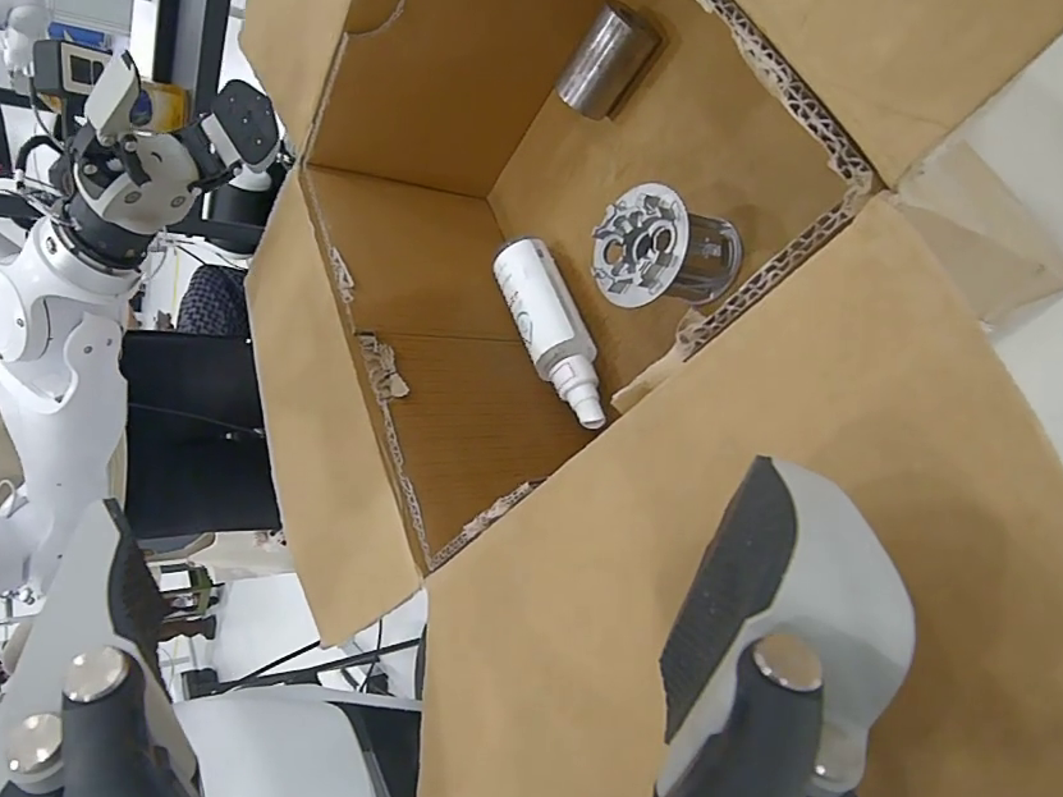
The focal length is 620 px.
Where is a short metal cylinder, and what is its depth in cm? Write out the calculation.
Location: (621, 39)
Endpoints: (576, 109), (638, 15)
Apparent size = sqrt((638 - 576)**2 + (109 - 15)**2) = 113 px
True size ~ 5.5 cm
Distance from the camera = focal length * true size / apparent size = 620 * 5.5 / 113 = 30.2 cm
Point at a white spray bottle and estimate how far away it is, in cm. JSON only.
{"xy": [541, 306], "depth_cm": 34.7}
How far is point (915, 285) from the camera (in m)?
0.119
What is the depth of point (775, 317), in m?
0.142
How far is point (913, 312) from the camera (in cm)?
11.9
